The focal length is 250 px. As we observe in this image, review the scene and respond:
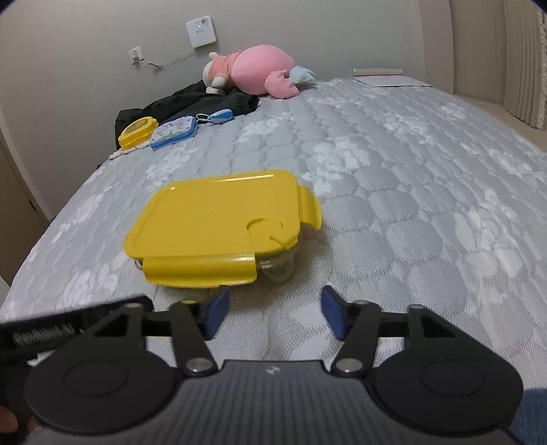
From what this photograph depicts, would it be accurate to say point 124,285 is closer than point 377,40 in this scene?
Yes

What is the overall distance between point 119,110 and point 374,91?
138.1 cm

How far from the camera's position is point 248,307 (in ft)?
0.826

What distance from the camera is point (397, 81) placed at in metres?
0.897

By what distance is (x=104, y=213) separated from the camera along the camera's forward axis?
470mm

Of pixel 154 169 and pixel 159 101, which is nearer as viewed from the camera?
pixel 154 169

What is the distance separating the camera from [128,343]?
0.191ft

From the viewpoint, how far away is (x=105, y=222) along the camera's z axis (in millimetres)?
442

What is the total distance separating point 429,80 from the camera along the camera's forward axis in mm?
1006

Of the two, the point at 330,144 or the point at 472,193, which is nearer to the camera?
the point at 472,193

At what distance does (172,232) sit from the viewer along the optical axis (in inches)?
10.09

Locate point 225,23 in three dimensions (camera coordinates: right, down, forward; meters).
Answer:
(-0.234, -1.027, 0.938)

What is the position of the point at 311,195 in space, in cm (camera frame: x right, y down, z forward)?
(4.4, -3.9, 28.6)

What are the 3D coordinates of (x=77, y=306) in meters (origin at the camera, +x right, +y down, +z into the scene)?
(-0.288, 0.112, 0.283)

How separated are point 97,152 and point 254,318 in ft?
5.730

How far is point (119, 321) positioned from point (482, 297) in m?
0.299

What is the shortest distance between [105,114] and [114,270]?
1437 mm

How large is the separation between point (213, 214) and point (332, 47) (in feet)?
3.977

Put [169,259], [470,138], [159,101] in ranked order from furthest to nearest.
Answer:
[159,101], [470,138], [169,259]

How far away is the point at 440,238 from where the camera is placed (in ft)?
0.863

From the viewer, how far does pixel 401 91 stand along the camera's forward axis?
774 millimetres

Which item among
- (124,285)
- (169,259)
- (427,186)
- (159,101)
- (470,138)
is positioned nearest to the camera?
(169,259)

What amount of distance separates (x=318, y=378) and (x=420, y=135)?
579mm
